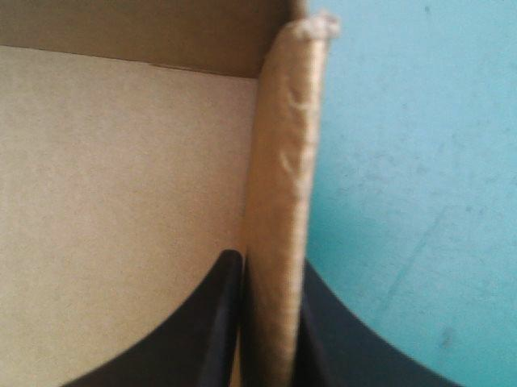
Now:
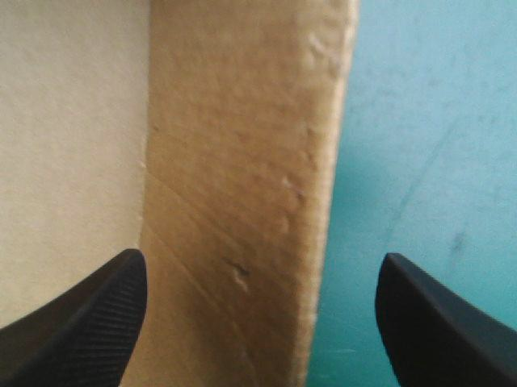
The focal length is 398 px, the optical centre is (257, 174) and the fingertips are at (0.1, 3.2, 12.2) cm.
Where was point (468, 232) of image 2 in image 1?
[456, 326]
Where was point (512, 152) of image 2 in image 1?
[500, 246]
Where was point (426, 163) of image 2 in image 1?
[414, 251]
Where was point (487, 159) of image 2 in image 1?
[475, 251]
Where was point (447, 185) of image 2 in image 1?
[435, 275]
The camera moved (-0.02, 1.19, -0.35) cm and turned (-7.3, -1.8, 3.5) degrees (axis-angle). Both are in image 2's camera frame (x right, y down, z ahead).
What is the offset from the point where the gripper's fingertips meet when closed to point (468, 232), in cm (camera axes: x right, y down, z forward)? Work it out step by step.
In image 1: (456, 326)
Lens distortion: small
Without the rotation = (456, 326) rotated by (7.3, 1.8, -3.5) degrees = (471, 260)
Shift in y = 260 - 232 = 28 px
Pixels from centre = 260 - 174 = 86 px
Depth = (focal length * move down - pixels from centre * move ahead) / shift = (398 * 1.19 - 86 * (-0.35)) / 28 = (473.62 - (-30.1)) / 28 = 503.72 / 28 = 18.0 cm
Right of the camera = (x - centre x) * depth / focal length = (468 - 257) * 18.0 / 398 = 9.5 cm
Down from the camera = (y - centre y) * depth / focal length = (232 - 174) * 18.0 / 398 = 2.6 cm
Offset = (right, down, depth) - fingertips = (9.5, 2.6, 18.0) - (0.1, 3.2, 12.2) = (9.4, -0.6, 5.8) cm
Is that point where the fingertips would close? no
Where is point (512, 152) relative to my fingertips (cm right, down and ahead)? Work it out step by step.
In image 1: (500, 246)
Lens distortion: small
Without the rotation = (500, 246) rotated by (7.3, 1.8, -3.5) degrees = (517, 180)
Shift in y = 180 - 152 = 28 px
Pixels from centre = 180 - 174 = 6 px
Depth = (focal length * move down - pixels from centre * move ahead) / shift = (398 * 1.19 - 6 * (-0.35)) / 28 = (473.62 - (-2.1)) / 28 = 475.72 / 28 = 17.0 cm
Right of the camera = (x - centre x) * depth / focal length = (512 - 257) * 17.0 / 398 = 10.9 cm
Down from the camera = (y - centre y) * depth / focal length = (152 - 174) * 17.0 / 398 = -0.9 cm
Offset = (right, down, depth) - fingertips = (10.9, -0.9, 17.0) - (0.1, 3.2, 12.2) = (10.8, -4.1, 4.8) cm
Is that point where the fingertips would close? no
